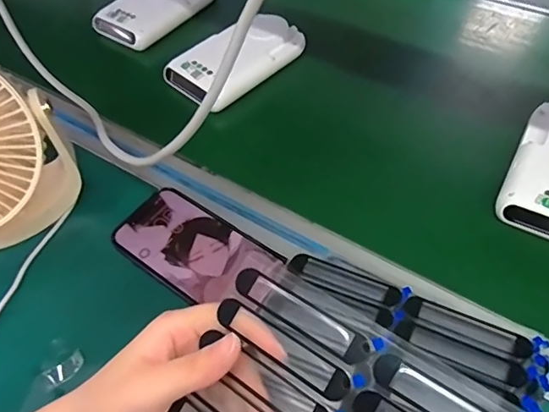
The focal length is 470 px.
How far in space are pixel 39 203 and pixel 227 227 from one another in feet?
0.568

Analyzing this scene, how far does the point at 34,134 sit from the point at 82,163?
10.0 cm

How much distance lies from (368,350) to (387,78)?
56.1 centimetres

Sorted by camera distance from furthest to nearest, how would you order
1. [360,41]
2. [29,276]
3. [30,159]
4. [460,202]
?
1. [460,202]
2. [360,41]
3. [29,276]
4. [30,159]

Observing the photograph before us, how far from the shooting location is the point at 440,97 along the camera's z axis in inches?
27.84

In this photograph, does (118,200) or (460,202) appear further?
(460,202)

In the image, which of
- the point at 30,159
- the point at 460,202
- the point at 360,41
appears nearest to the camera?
the point at 30,159

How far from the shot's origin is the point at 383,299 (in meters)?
0.318

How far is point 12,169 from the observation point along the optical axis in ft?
1.213

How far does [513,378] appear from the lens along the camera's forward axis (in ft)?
0.914

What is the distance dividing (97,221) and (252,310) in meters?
0.270

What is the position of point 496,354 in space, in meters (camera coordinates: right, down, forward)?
(0.140, 0.094, 0.289)

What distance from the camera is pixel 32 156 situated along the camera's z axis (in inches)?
14.75

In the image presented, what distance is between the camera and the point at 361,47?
674mm

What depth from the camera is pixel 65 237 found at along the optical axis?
443 mm

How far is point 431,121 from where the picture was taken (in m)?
0.727

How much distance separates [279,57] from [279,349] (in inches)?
15.03

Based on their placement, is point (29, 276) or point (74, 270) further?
point (74, 270)

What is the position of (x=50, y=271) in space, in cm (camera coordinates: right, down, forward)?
(-20.2, 5.9, 43.3)

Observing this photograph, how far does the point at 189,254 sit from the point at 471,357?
0.745 ft

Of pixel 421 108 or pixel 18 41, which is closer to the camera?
pixel 18 41

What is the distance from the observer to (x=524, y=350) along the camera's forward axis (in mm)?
286

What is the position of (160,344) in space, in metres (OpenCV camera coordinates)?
(-0.061, 0.074, 0.253)
